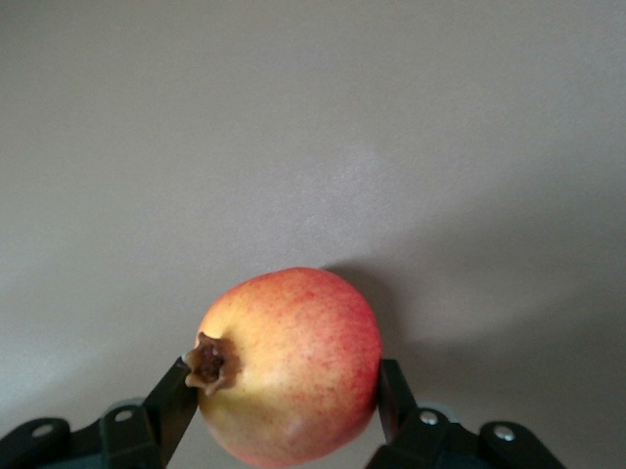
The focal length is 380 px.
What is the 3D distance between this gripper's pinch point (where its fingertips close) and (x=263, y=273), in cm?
5.9

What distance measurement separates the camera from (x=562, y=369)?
0.163 m

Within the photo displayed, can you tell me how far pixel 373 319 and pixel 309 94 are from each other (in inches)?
4.68

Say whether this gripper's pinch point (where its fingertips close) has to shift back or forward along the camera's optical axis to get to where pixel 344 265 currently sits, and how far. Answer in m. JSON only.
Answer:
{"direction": "forward", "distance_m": 0.027}

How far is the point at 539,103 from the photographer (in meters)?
0.165

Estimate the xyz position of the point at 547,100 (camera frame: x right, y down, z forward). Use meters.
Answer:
(0.101, -0.059, 0.164)

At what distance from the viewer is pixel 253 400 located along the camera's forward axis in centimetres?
12.3

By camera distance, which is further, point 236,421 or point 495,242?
point 495,242

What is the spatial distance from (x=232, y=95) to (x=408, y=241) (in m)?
0.124

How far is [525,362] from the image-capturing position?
167 millimetres

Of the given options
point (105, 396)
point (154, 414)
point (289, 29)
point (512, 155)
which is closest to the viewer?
point (154, 414)

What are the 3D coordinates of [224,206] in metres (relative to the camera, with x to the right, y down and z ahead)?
(-0.051, -0.016, 0.211)

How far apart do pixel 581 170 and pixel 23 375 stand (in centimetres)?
35.1

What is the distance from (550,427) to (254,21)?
0.246 m

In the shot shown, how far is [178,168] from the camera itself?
0.718ft

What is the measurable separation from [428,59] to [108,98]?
0.191m

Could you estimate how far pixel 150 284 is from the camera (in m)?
0.226

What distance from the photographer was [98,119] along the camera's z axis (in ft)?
0.773

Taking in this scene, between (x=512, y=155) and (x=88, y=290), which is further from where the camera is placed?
(x=88, y=290)

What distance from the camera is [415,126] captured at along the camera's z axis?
18.0cm

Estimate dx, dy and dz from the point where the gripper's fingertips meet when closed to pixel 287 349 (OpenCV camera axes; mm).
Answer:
(1, -22, -37)

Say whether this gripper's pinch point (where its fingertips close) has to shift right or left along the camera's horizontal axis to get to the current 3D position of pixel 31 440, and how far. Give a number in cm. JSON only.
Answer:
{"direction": "left", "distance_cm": 6.3}

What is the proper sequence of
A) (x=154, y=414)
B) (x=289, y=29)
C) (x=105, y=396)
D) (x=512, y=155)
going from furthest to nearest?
(x=105, y=396) → (x=289, y=29) → (x=512, y=155) → (x=154, y=414)

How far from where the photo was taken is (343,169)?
19.1 cm

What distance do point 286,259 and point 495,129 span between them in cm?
11.8

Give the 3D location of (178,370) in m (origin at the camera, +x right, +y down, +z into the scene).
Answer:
(-0.051, 0.050, 0.139)
